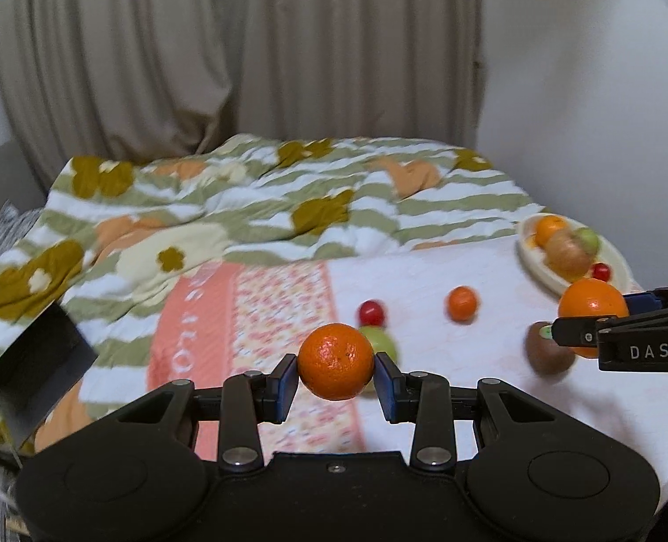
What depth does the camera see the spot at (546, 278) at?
35.2 centimetres
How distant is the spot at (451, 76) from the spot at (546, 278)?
133.0 centimetres
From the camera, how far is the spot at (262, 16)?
97.7 centimetres
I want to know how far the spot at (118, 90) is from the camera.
94.9 centimetres
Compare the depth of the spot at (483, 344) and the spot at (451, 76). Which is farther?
the spot at (451, 76)
